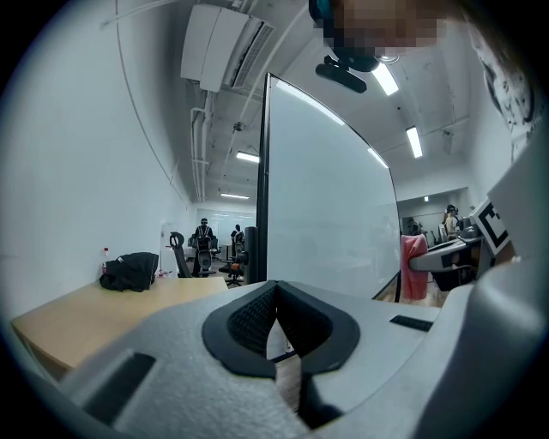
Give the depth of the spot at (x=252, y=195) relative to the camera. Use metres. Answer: Close to 4.29 m.
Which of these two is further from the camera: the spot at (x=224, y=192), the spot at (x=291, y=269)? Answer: That's the spot at (x=224, y=192).
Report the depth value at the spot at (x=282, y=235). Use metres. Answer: 0.26 m from the camera.
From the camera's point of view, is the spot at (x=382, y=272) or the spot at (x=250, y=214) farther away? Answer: Probably the spot at (x=250, y=214).
